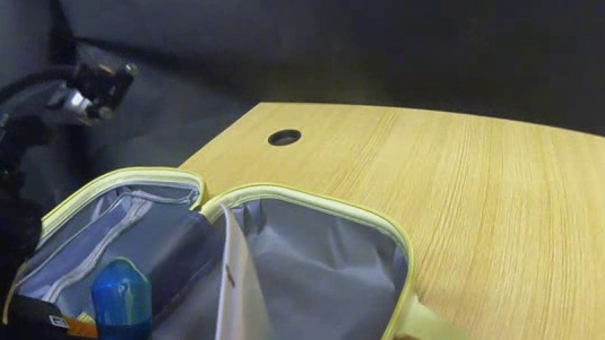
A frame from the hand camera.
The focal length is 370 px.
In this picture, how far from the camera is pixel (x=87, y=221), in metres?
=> 0.392 m
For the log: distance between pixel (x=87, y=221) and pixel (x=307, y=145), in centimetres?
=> 33.0 cm
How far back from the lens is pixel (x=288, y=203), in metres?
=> 0.340 m
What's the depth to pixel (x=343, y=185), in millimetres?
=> 440 mm
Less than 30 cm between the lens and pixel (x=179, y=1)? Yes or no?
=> No
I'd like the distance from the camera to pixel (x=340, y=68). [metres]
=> 0.552 m
